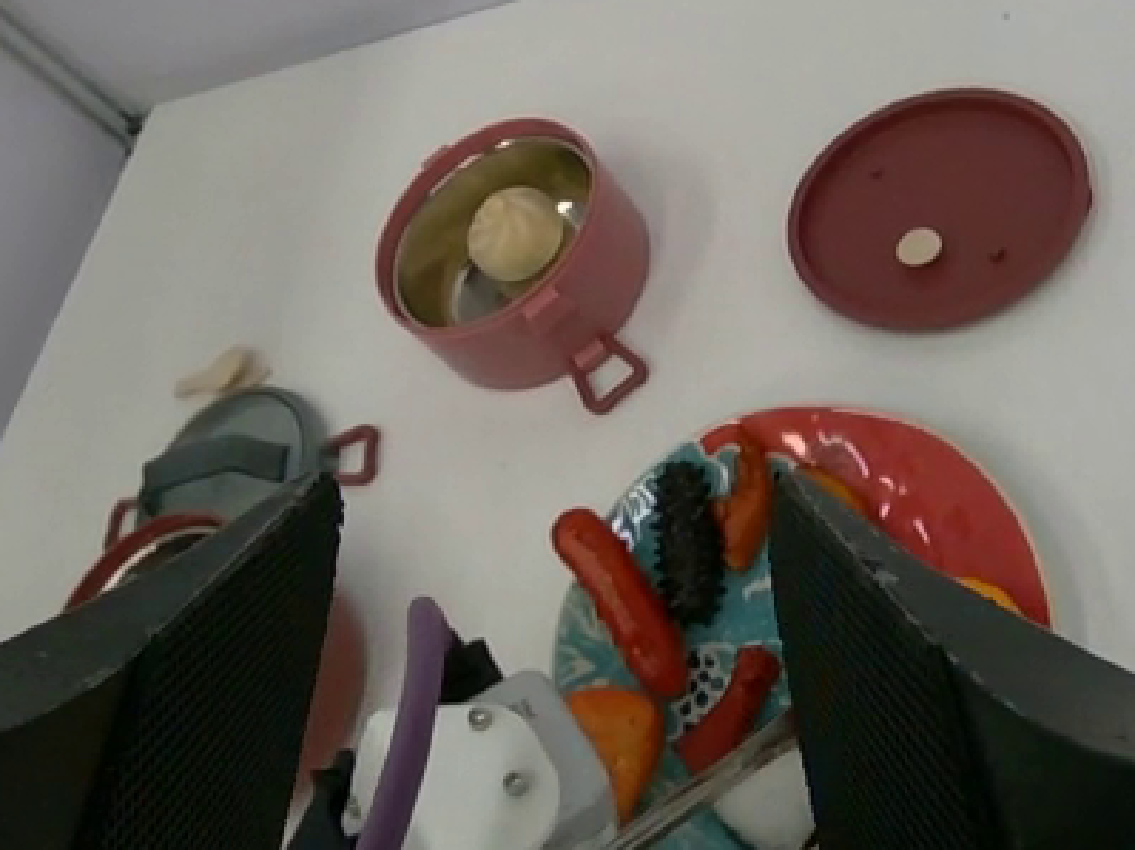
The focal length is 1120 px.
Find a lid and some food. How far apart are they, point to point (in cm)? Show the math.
Lid: at (934, 214), depth: about 55.1 cm
Food: at (587, 547), depth: about 49.6 cm
Difference across the image: about 23.1 cm
Depth difference = 55.1 - 49.6 = 5.5 cm
Total distance = sqrt(difference across the image^2 + depth difference^2) = sqrt(23.1^2 + 5.5^2) = 23.7 cm
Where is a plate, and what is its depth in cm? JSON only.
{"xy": [908, 476], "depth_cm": 47.0}
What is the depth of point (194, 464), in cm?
68.6
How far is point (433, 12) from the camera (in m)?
0.888
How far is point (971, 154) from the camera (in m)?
0.556
